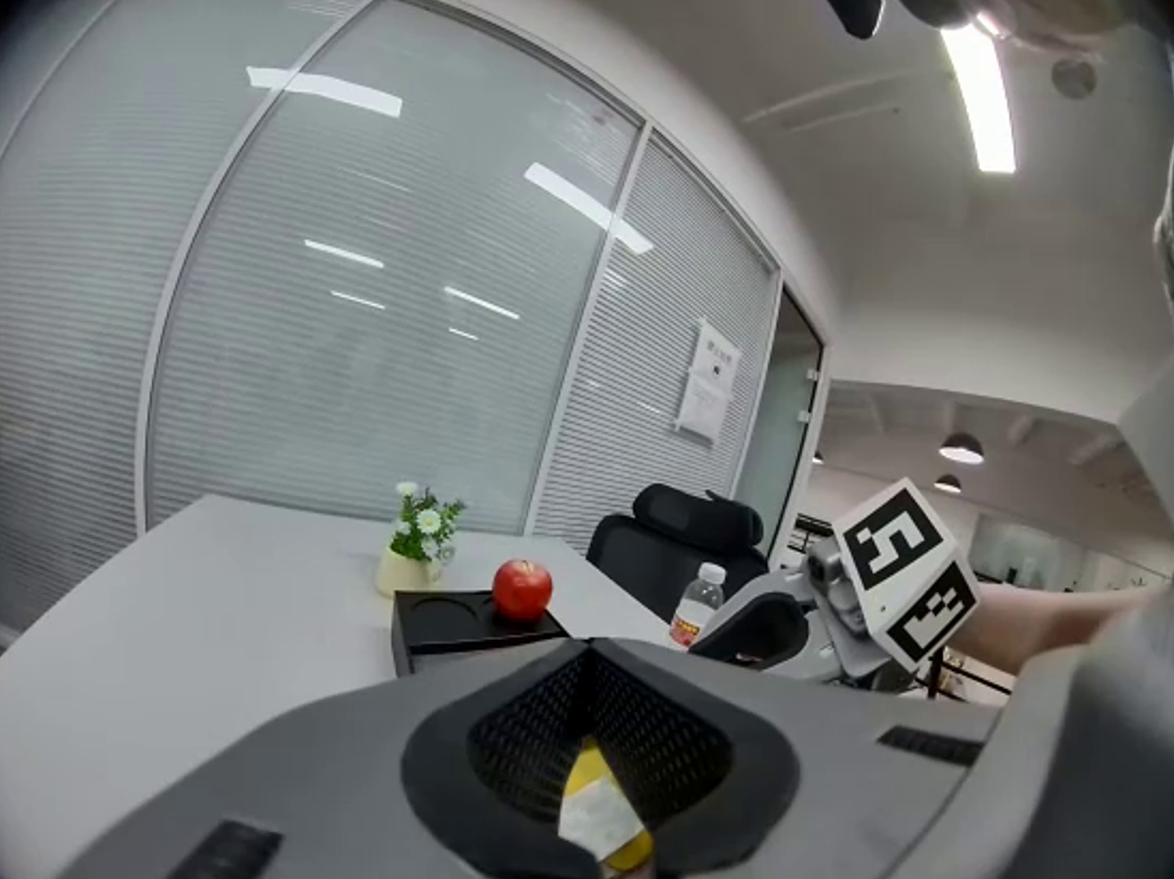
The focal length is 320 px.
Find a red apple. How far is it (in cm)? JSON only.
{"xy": [522, 589], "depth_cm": 38.9}
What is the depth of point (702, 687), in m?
0.07
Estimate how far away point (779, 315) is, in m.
1.92
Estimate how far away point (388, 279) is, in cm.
65.9
